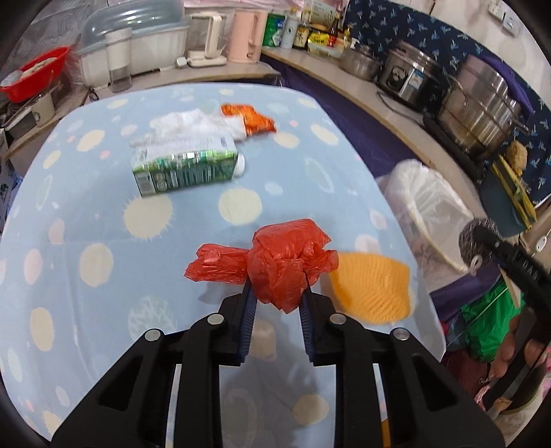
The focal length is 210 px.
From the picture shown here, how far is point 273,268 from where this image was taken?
0.106m

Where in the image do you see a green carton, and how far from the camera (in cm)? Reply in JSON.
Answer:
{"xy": [186, 169], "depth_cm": 20.9}

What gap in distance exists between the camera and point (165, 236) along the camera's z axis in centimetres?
19.9

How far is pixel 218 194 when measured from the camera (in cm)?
24.2

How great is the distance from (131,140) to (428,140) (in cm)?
74.4

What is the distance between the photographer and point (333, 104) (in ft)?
2.096

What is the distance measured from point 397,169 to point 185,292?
37.6 centimetres

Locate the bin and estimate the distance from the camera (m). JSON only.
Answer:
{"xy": [427, 207], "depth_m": 0.422}

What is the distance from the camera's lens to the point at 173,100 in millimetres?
342

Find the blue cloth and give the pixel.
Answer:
[86,276]

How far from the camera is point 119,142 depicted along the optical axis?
0.255 m

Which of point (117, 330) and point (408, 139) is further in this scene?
point (408, 139)

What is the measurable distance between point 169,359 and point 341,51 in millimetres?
1127

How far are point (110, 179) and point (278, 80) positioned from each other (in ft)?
2.303

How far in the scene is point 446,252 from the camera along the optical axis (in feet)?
1.243

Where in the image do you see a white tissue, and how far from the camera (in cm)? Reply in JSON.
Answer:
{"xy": [193, 121], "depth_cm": 29.9}

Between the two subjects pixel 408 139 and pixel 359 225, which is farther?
pixel 408 139

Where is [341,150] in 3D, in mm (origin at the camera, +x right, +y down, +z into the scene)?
(120, -136, 366)

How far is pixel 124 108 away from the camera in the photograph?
12.16 inches

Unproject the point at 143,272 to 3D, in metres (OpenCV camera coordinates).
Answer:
(-0.129, 0.047, 0.173)

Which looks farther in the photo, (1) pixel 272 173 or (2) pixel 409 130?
(2) pixel 409 130

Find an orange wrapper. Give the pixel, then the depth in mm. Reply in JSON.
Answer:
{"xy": [250, 117], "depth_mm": 289}

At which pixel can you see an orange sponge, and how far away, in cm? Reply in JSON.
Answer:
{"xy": [372, 289], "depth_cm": 20.9}
